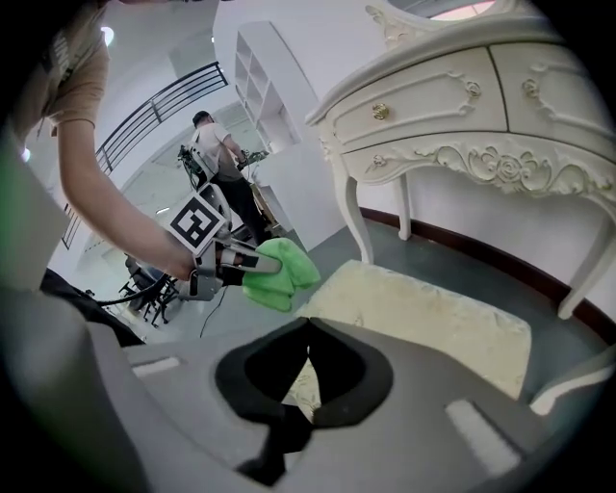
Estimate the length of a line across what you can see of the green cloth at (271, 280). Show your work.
True span ≈ 13.6 cm
Endpoints: (253, 300), (301, 250)
Apparent span = √((301 − 253)² + (300 − 250)²) = 69 px
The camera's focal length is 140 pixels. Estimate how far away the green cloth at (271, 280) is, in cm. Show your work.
Distance from the camera = focal length × true span / apparent span = 140 × 13.6 / 69 = 27.6 cm
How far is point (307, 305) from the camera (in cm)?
24.9
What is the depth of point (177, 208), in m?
0.154
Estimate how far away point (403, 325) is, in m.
0.152
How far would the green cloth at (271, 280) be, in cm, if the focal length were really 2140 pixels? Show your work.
Distance from the camera = focal length × true span / apparent span = 2140 × 13.6 / 69 = 421.8 cm
